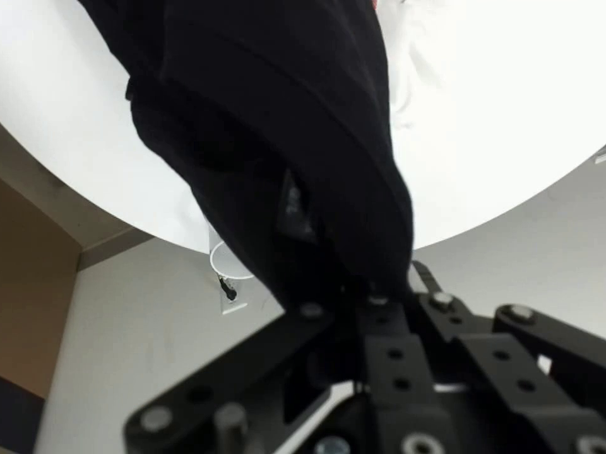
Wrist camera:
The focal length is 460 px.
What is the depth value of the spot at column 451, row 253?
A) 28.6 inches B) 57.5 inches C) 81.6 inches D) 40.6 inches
D
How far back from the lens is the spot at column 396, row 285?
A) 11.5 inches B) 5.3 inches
B
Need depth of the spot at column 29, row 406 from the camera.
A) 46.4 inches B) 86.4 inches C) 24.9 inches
A
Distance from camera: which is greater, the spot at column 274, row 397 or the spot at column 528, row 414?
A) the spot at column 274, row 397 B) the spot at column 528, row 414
A
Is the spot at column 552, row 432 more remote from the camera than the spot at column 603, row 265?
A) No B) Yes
A
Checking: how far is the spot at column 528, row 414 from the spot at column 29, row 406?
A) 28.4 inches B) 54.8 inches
B
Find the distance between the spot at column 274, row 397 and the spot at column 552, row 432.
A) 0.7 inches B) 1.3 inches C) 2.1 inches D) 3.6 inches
C
